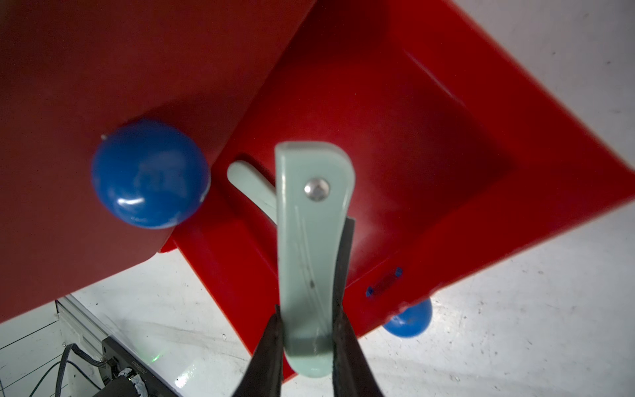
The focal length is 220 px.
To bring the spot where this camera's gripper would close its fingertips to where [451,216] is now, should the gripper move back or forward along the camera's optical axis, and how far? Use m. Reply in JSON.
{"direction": "forward", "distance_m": 0.036}

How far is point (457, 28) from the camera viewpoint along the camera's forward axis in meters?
0.078

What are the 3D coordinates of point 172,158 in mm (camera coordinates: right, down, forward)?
(-39, -10, 63)

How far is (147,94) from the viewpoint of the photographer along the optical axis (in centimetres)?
6.1

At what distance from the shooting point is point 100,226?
8.5 cm

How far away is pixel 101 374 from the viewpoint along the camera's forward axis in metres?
0.384

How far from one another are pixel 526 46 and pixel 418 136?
0.060 meters

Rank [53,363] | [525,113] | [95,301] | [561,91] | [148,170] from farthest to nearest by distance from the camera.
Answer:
[53,363]
[95,301]
[561,91]
[525,113]
[148,170]

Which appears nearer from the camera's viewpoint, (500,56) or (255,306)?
(500,56)

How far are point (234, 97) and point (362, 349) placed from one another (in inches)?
3.68

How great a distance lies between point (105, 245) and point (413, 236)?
16.3 cm

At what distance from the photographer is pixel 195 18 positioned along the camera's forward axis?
0.055 meters

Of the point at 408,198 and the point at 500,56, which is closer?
the point at 500,56

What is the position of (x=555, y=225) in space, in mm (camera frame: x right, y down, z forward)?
(74, 7, 66)

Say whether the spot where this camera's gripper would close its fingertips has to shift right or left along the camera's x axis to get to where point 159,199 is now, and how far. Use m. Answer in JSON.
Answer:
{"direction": "left", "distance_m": 0.042}

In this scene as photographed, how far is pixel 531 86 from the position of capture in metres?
0.066

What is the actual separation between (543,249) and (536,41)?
3.89 inches

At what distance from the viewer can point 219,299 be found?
14.9 centimetres

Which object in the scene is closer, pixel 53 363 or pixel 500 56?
pixel 500 56

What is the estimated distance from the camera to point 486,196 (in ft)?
0.394

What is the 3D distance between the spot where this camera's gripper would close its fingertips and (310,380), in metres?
0.153

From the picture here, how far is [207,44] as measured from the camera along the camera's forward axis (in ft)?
0.203

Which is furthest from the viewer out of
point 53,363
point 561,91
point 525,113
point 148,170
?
point 53,363

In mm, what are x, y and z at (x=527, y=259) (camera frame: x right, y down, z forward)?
(121, 31, 123)

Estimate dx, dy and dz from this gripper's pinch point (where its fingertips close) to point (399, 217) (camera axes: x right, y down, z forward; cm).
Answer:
(5.8, -3.9, 5.1)

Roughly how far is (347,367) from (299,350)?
24mm

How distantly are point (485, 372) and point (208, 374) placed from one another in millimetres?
291
